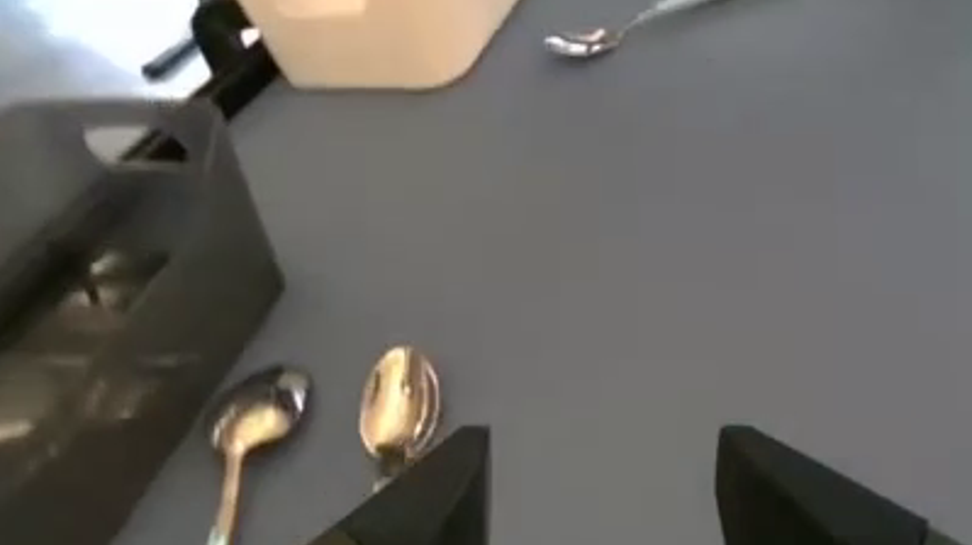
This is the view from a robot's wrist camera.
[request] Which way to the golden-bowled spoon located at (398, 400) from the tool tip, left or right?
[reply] With the gripper as reference, the golden-bowled spoon located at (398, 400) sits to the left.
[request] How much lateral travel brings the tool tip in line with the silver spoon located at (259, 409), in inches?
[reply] The side offset from the fingertips to the silver spoon located at (259, 409) works out to 4.3in to the left.
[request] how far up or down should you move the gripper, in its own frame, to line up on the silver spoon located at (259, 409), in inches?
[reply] The up/down move of the end effector in its own frame that lines it up with the silver spoon located at (259, 409) is 2.9in down.
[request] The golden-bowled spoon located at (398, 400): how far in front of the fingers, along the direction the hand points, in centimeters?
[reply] To be level with the golden-bowled spoon located at (398, 400), the gripper must still advance 14.7cm.
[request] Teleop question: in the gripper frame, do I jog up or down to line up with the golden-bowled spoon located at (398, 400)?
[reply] To aim directly at the golden-bowled spoon located at (398, 400), the end effector must shift, in its own frame, down.
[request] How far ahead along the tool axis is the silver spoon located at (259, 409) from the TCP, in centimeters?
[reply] The gripper's remaining advance to be level with the silver spoon located at (259, 409) is 16.1cm.
